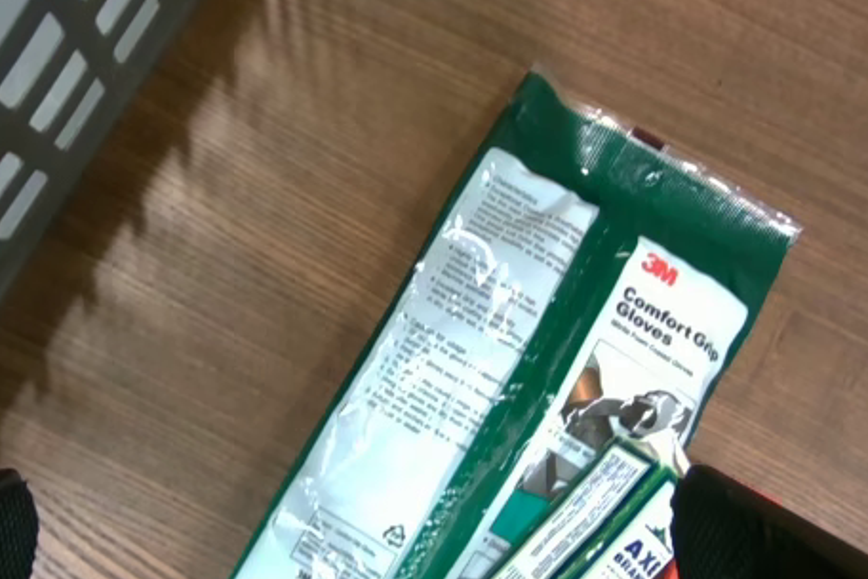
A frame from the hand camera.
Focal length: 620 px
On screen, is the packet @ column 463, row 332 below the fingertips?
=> no
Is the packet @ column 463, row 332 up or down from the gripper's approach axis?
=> down
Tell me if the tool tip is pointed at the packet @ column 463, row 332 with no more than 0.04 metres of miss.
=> no
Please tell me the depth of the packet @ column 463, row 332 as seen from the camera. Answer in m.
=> 0.240 metres
